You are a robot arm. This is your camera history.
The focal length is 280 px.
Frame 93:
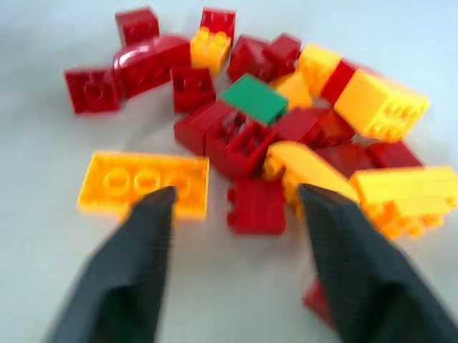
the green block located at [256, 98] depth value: 0.173 m
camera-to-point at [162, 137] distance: 0.188 m
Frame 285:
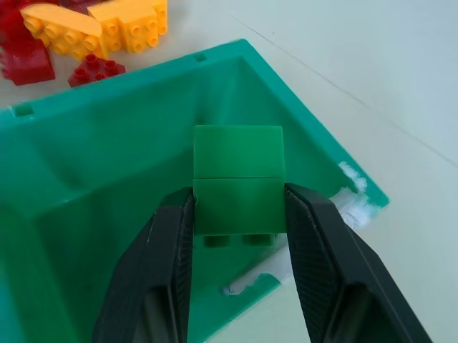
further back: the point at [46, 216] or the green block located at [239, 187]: The point at [46, 216]
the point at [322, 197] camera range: 0.080 m
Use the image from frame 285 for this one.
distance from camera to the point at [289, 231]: 0.091 m
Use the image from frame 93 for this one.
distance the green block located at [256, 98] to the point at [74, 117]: 0.124 m
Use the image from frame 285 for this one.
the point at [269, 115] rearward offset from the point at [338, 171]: 0.029 m
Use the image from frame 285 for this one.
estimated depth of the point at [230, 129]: 0.099 m
